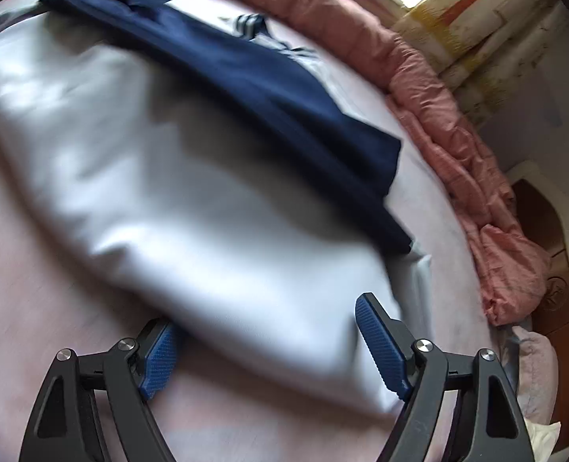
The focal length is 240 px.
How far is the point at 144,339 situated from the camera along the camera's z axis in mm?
74

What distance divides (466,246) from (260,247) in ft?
1.735

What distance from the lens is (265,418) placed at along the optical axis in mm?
98

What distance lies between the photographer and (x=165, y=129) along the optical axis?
11.3 centimetres

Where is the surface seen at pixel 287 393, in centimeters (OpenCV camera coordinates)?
(0.2, 8.9, 11.2)

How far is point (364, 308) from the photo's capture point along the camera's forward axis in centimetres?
11.2

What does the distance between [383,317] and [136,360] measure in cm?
10.0

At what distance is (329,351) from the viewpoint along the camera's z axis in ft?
0.344

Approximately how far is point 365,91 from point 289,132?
1.752 ft

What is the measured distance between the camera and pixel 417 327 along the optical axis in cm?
14.9

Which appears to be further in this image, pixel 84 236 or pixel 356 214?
pixel 356 214

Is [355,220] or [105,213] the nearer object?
[105,213]

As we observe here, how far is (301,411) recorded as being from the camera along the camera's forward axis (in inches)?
4.33

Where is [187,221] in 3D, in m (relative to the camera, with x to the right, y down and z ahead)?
(-0.045, -0.004, 0.106)

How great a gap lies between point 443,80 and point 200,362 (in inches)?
43.05

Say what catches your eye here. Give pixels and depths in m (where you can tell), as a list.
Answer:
- jacket (182, 184): 0.112 m
- wooden headboard (555, 280)

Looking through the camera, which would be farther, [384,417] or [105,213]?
[384,417]

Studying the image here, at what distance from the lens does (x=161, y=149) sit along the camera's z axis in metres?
0.110
